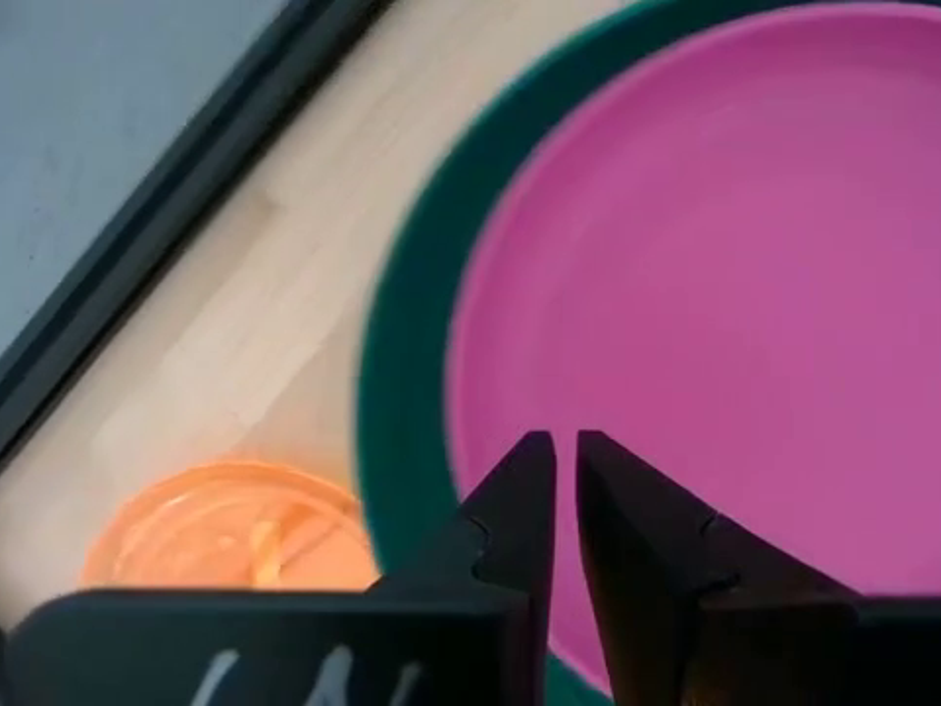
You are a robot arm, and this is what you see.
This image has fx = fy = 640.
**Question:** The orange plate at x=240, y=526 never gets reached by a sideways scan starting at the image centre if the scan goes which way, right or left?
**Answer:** Right

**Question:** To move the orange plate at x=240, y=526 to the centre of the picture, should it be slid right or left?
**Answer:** Right

